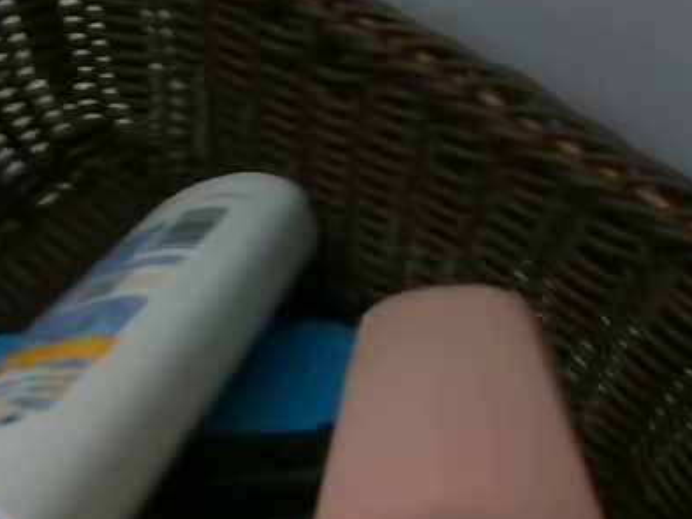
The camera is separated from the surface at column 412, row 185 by 29.1cm.
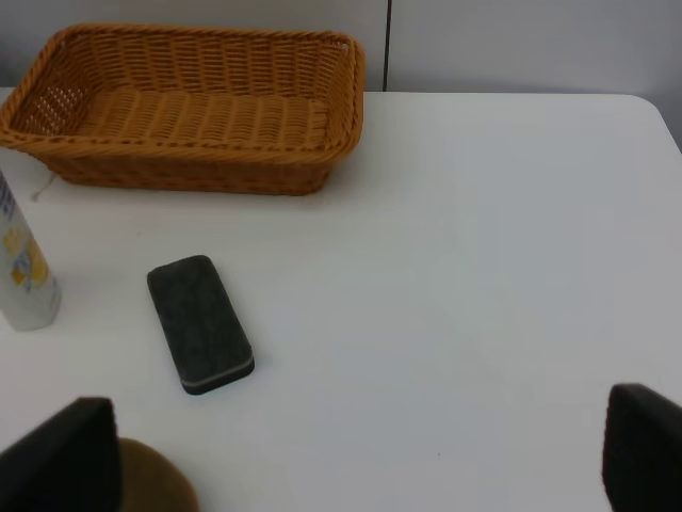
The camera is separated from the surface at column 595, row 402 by 42.7cm.
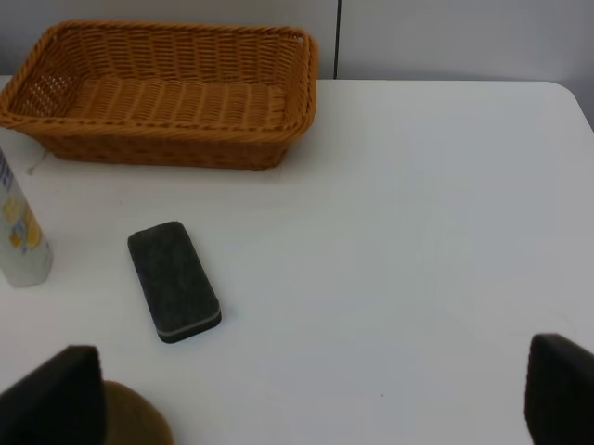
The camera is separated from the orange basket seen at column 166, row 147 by 53.4cm.
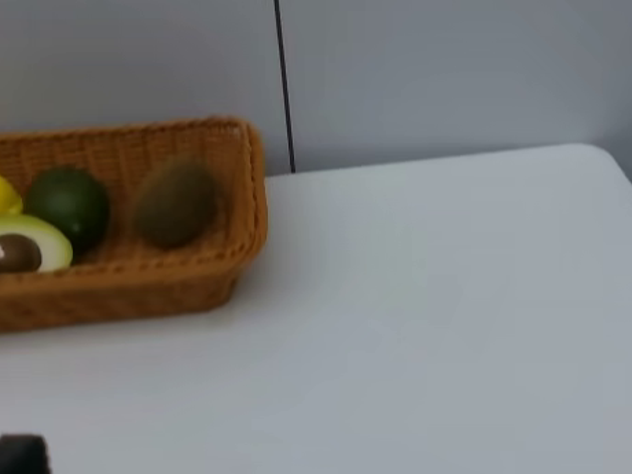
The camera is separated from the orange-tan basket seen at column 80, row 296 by 55.7cm.
